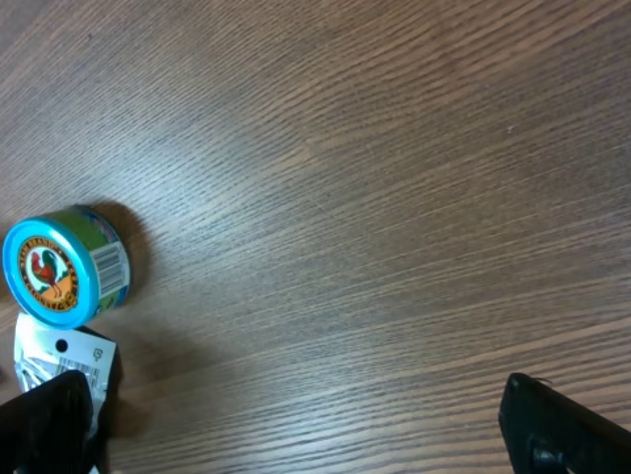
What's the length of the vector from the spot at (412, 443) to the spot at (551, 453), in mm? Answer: Approx. 179 mm.
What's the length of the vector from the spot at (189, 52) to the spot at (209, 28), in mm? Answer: Approx. 16 mm.
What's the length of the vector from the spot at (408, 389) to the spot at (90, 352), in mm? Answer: Approx. 216 mm.
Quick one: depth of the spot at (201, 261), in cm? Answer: Approx. 25.1 cm.
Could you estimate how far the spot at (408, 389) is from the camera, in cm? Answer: Approx. 23.2 cm.
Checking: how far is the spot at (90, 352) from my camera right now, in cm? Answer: Approx. 29.1 cm.
